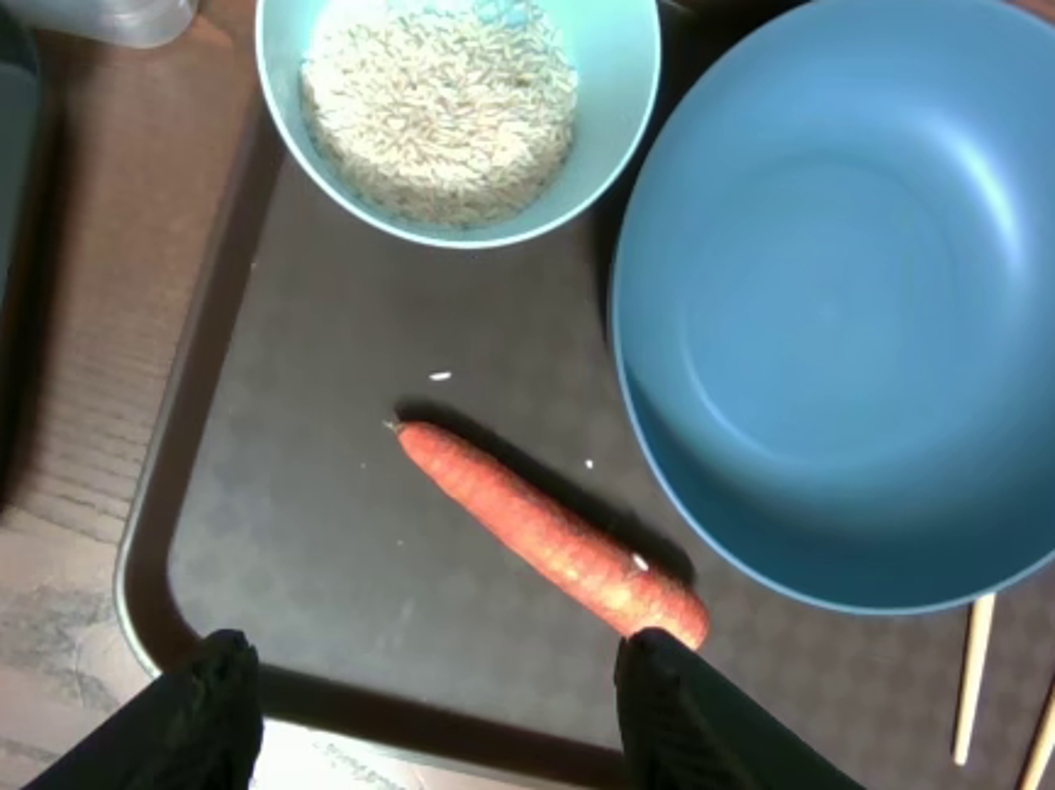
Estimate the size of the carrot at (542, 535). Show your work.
Physical size ≈ 12.5 cm
Opposite edges: (401, 441), (701, 641)
Size in the image = √((701 − 401)² + (641 − 441)²) = 361 px
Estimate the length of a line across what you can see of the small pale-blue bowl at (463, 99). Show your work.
Physical size ≈ 11.5 cm
Opposite edges: (266, 99), (654, 99)
Size in the image = 654 − 266 = 388 px
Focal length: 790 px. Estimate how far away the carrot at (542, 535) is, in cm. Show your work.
Depth = focal length × physical size / size in the image = 790 × 12.5 / 361 = 27.4 cm
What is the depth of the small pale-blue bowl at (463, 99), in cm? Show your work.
Depth = focal length × physical size / size in the image = 790 × 11.5 / 388 = 23.4 cm
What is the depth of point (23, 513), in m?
0.271
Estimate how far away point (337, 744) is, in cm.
29.0
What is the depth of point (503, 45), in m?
0.267
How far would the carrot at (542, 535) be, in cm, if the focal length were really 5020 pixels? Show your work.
Depth = focal length × physical size / size in the image = 5020 × 12.5 / 361 = 173.8 cm
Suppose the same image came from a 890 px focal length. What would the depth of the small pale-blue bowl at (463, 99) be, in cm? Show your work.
Depth = focal length × physical size / size in the image = 890 × 11.5 / 388 = 26.4 cm
